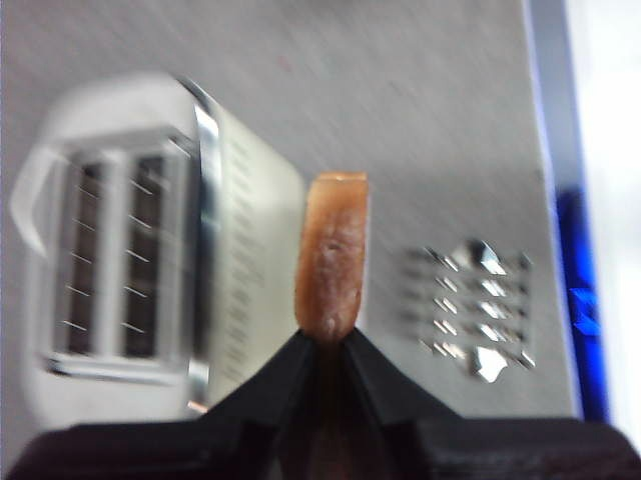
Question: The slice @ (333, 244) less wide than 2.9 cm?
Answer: Yes

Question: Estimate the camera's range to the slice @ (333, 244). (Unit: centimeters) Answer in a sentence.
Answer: The slice @ (333, 244) sits 11.6 cm from the camera.

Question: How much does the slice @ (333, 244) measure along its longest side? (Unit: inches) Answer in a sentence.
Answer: Along its longest axis, the slice @ (333, 244) measures 1.8 in.

